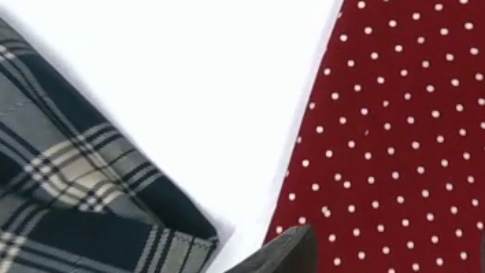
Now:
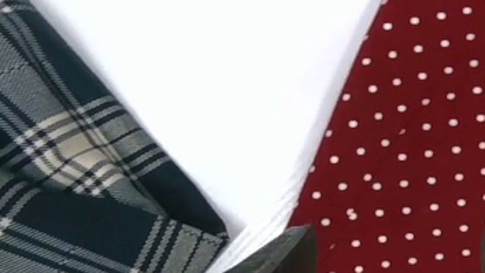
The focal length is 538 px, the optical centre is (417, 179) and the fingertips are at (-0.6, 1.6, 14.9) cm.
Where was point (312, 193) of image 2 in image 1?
[288, 195]
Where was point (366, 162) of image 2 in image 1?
[335, 163]
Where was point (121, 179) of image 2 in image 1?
[120, 195]
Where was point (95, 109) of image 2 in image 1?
[93, 135]
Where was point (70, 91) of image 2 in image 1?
[70, 121]
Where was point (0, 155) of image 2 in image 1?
[13, 183]
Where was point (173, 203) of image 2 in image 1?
[167, 213]
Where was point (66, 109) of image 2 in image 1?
[67, 137]
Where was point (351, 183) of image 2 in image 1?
[323, 183]
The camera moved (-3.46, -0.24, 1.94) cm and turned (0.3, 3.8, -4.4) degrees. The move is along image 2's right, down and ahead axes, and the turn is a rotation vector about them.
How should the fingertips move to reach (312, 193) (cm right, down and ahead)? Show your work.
In image 1: (288, 195)
Lens distortion: small
Corrected for the turn = (288, 195) rotated by (-0.3, -3.8, 4.4) degrees = (249, 187)
Shift in x = 249 − 312 = -63 px
Pixels from centre = 249 − 417 = -168 px
Depth = (focal length × move right − pixels from centre × move ahead) ÷ shift = (538 × (-3.46) − (-168) × 1.94) ÷ (-63) = (-1861.48 − (-325.92)) ÷ (-63) = -1535.56 ÷ (-63) = 24.4 cm
Right of the camera = (x − centre x) × depth ÷ focal length = (312 − 417) × 24.4 ÷ 538 = -4.8 cm
Down from the camera = (y − centre y) × depth ÷ focal length = (193 − 179) × 24.4 ÷ 538 = 0.6 cm
From the fingertips = (right, down, depth) − fingertips = (-4.8, 0.6, 24.4) − (-0.6, 1.6, 14.9) = (-4.2, -1.0, 9.5) cm
If I closed now, would that point be between the fingertips? no
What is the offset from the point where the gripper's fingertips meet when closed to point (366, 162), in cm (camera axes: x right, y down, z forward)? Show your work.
In image 1: (335, 163)
Lens distortion: small
Corrected for the turn = (335, 163) rotated by (-0.3, -3.8, 4.4) degrees = (300, 158)
Shift in x = 300 − 366 = -66 px
Pixels from centre = 300 − 417 = -117 px
Depth = (focal length × move right − pixels from centre × move ahead) ÷ shift = (538 × (-3.46) − (-117) × 1.94) ÷ (-66) = (-1861.48 − (-226.98)) ÷ (-66) = -1634.5 ÷ (-66) = 24.8 cm
Right of the camera = (x − centre x) × depth ÷ focal length = (366 − 417) × 24.8 ÷ 538 = -2.4 cm
Down from the camera = (y − centre y) × depth ÷ focal length = (162 − 179) × 24.8 ÷ 538 = -0.8 cm
From the fingertips = (right, down, depth) − fingertips = (-2.4, -0.8, 24.8) − (-0.6, 1.6, 14.9) = (-1.8, -2.4, 9.9) cm
If I closed now, would that point be between the fingertips? no
